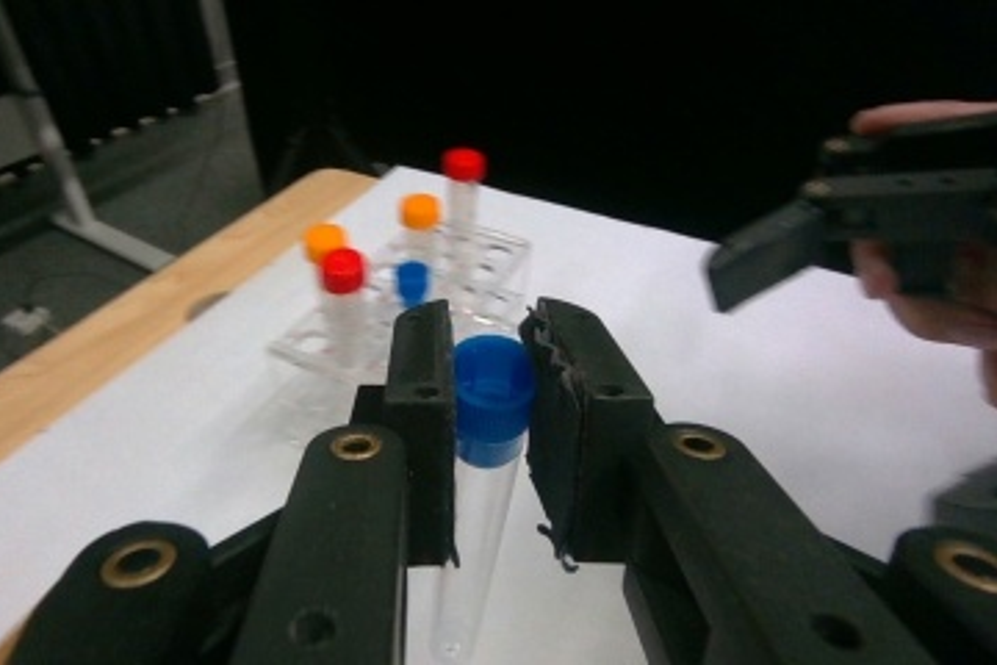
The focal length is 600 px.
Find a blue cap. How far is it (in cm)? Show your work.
Pixel: (494, 367)
Edges: (494, 336), (494, 466)
Apparent size = 466 - 336 = 130 px
Real size ≈ 2.1 cm
Depth = focal length × real size / apparent size = 600 × 2.1 / 130 = 9.7 cm
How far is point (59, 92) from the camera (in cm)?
193.0
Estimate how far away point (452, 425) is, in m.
0.076
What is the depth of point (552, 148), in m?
1.107
